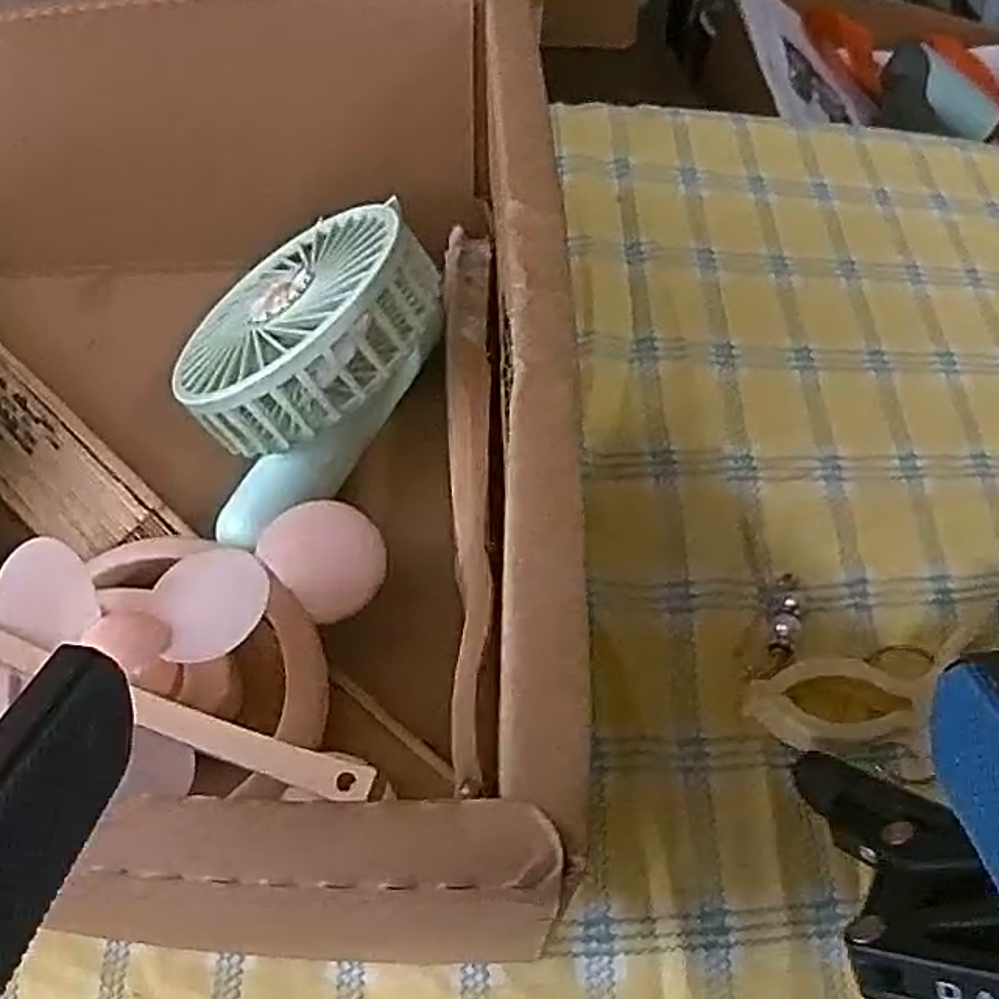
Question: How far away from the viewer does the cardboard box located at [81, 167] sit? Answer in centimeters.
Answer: 29.9cm.

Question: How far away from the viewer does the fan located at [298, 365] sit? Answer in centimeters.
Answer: 24.2cm.

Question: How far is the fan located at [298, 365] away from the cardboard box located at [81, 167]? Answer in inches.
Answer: 5.1in.

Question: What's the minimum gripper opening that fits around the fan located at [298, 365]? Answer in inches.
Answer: 3.0in.

